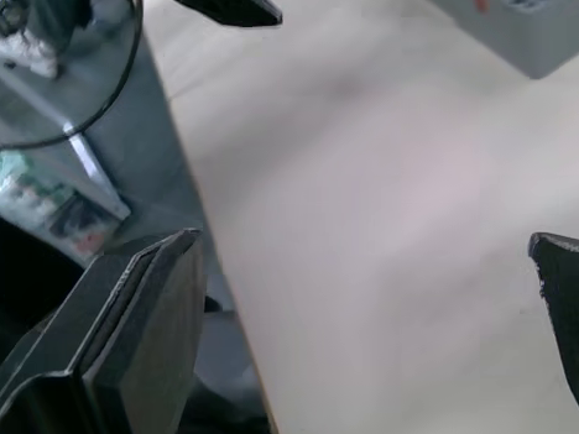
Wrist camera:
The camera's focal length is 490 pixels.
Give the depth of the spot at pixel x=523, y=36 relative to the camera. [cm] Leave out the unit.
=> 21.8
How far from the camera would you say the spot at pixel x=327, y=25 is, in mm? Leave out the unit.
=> 324
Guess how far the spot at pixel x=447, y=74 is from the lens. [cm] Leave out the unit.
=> 25.1
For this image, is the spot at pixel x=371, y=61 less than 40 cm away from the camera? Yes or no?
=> Yes.
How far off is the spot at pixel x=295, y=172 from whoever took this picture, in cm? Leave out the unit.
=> 26.8
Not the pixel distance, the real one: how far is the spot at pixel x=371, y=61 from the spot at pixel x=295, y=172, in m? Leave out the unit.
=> 0.083
